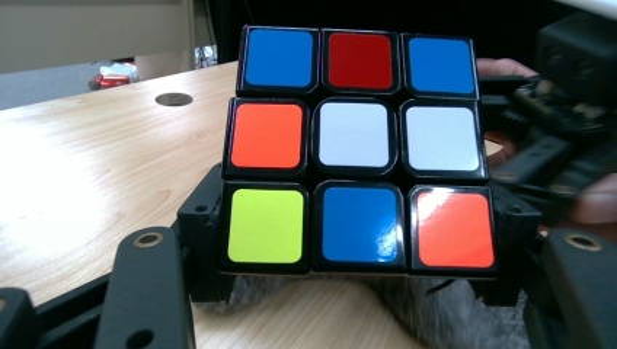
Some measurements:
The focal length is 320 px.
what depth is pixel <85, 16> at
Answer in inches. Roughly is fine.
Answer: 52 inches.
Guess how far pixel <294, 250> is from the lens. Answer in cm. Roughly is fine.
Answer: 7 centimeters.
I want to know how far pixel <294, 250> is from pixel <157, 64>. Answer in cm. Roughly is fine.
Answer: 214 centimeters.
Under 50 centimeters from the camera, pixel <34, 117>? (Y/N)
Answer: Y.
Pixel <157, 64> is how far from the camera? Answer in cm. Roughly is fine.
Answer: 189 centimeters.
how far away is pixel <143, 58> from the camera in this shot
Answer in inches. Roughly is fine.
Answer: 75 inches.
